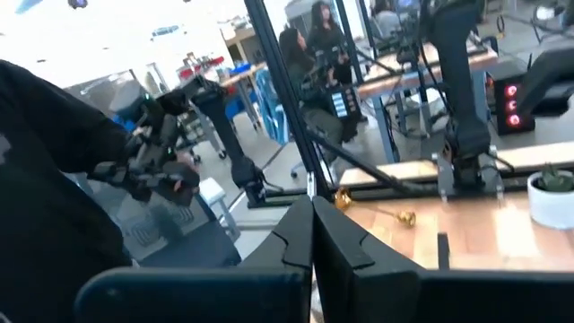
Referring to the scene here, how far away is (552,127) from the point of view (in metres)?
2.159

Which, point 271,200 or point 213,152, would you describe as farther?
point 213,152

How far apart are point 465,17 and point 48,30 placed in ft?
16.421

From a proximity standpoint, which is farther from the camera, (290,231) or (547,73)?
(547,73)

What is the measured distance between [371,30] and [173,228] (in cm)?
229.6

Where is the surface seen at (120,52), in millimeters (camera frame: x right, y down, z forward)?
(-2472, -1600, 4314)

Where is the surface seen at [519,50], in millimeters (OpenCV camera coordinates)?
(2806, -1305, 3455)

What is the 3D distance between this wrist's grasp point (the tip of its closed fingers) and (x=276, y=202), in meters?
0.833

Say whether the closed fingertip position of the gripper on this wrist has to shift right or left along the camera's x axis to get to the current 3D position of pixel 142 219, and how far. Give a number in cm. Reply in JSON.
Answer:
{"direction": "left", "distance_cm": 75.3}

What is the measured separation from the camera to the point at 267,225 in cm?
243.0

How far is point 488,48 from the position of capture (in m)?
1.732

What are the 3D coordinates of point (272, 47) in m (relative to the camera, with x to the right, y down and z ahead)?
(-0.032, -0.265, 0.683)

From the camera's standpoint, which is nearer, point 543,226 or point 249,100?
point 543,226

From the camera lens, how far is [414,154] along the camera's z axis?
2.184 metres

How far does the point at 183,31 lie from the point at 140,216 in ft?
13.460

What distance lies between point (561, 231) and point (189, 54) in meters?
5.136

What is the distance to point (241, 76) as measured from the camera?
17.191 feet

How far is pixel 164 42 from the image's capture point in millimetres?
4605

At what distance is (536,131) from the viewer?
2.196 meters

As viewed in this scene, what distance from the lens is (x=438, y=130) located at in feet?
7.984

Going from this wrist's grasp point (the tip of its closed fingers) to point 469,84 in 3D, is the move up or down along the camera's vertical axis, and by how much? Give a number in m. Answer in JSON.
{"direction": "up", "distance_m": 0.166}

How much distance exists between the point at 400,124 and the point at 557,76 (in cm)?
281.1

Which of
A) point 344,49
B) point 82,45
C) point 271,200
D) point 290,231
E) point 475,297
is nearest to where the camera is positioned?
point 475,297

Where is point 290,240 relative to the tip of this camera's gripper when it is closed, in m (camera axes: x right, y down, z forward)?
(-0.010, 0.001, -0.039)

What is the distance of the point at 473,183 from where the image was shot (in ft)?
2.127

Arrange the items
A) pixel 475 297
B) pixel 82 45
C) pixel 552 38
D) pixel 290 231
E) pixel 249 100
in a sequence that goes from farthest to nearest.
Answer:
pixel 249 100, pixel 82 45, pixel 552 38, pixel 290 231, pixel 475 297

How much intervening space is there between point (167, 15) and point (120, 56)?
3.165 feet
